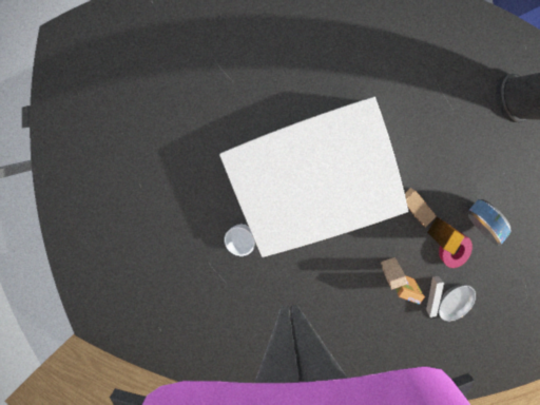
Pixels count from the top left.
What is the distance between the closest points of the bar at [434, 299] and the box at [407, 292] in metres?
0.041

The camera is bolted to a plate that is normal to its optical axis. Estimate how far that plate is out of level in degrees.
18

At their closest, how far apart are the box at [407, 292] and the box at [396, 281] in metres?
0.012

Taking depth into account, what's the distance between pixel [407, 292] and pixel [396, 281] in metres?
0.038

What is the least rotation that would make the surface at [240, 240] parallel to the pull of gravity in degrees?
89

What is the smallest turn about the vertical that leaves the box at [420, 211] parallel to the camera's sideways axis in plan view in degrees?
41

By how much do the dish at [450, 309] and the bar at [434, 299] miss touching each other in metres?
0.008

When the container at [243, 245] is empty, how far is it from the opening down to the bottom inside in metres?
0.020

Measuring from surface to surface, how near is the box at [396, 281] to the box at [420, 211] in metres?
0.076

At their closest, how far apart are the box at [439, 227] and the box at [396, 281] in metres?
0.073

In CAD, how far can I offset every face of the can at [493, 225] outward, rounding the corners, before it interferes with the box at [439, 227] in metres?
0.038

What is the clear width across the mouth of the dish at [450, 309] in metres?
0.085

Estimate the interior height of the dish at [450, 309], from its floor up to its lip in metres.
0.015

